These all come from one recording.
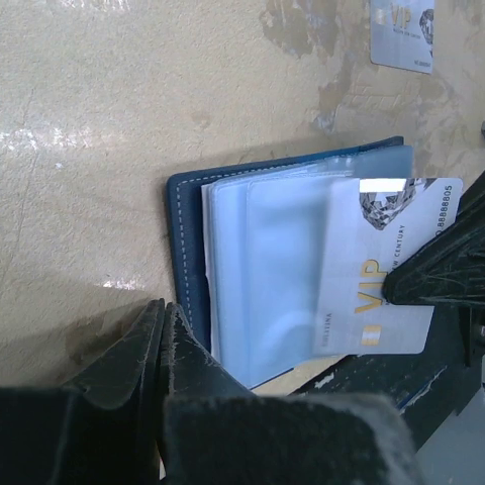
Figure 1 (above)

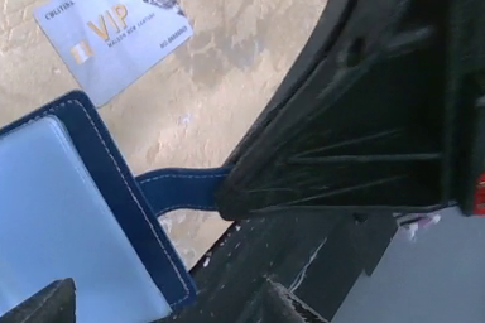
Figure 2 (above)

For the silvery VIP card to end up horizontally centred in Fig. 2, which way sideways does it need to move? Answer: right
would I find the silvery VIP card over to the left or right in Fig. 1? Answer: right
